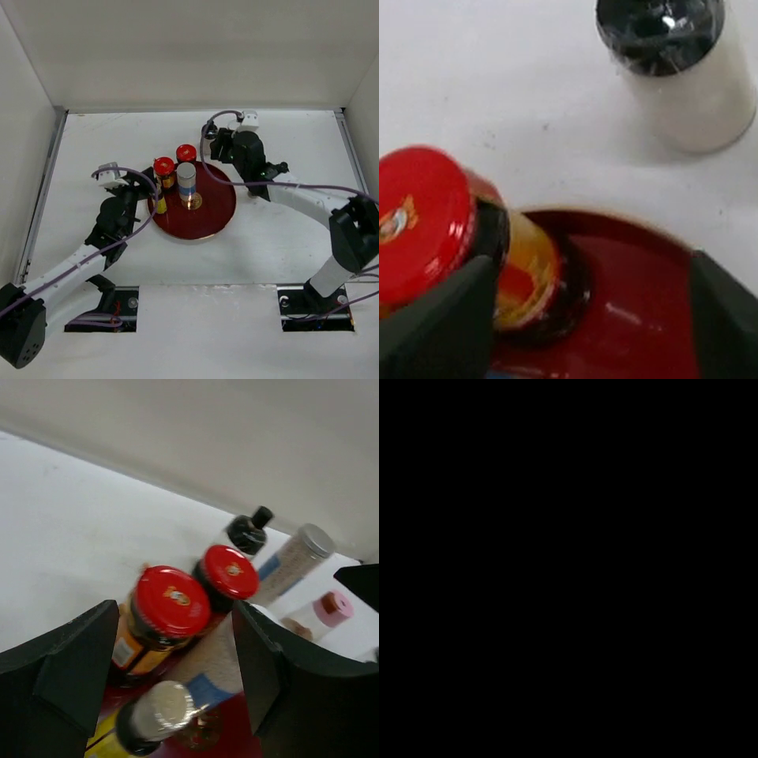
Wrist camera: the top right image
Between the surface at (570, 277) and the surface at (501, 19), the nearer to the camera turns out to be the surface at (570, 277).
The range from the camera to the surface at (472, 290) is 13.0 cm.
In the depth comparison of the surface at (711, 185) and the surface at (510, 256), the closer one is the surface at (510, 256).
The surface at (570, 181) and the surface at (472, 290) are 25.3 cm apart.
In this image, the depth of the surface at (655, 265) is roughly 33.3 cm.
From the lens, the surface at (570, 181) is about 38.0 cm away.
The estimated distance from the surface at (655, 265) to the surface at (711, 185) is 5.7 cm.
